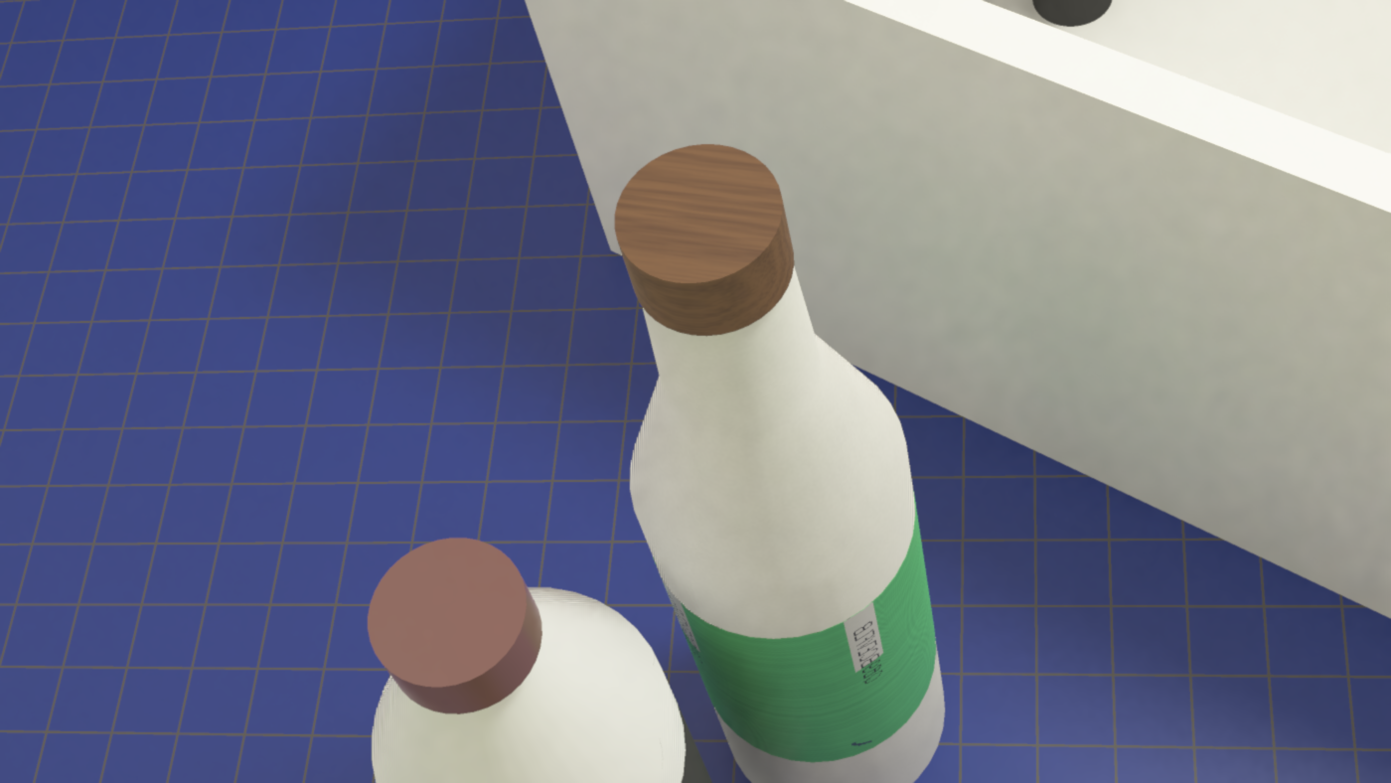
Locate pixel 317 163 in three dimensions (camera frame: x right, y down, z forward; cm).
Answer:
(-12.7, -7.6, 68.2)

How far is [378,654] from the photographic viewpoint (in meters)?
0.37

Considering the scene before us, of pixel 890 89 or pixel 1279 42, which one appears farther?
pixel 1279 42

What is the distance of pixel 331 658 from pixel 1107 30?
31.3 centimetres

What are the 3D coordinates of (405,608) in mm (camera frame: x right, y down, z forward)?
(-53, 40, 375)

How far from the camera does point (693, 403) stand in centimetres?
38.8

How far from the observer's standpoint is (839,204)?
53.4 centimetres

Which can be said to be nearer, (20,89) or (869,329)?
(869,329)

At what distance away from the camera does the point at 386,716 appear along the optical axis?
41.0 centimetres

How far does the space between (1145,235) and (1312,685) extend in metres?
0.15

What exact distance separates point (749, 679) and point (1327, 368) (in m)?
0.15

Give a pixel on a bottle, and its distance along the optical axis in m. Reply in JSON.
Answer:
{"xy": [774, 490], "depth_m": 0.403}

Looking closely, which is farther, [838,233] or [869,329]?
[869,329]

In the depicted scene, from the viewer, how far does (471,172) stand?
0.67 metres

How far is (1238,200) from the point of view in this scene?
1.417 ft

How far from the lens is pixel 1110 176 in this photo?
0.45 m

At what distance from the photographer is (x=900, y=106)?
47.9 centimetres

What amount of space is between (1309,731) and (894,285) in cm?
15.9
